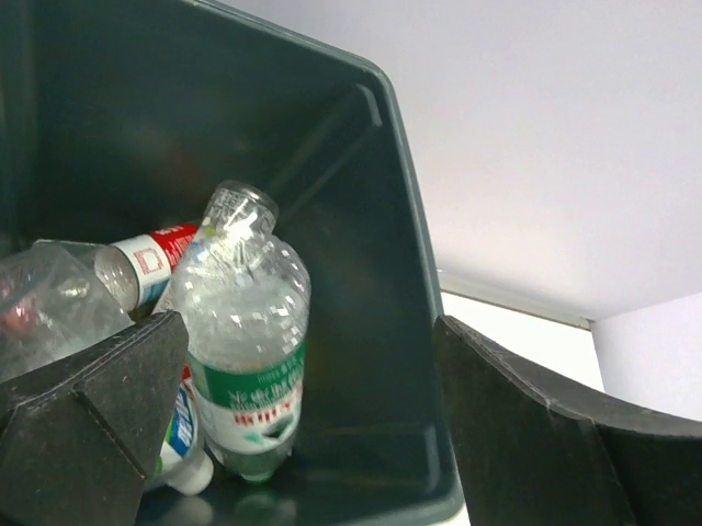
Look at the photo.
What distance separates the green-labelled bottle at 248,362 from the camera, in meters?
0.218
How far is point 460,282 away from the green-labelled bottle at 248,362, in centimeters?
69.1
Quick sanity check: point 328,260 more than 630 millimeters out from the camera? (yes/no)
no
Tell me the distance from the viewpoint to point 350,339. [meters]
0.363
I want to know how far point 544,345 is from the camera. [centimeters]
93.2
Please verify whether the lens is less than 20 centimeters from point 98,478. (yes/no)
yes
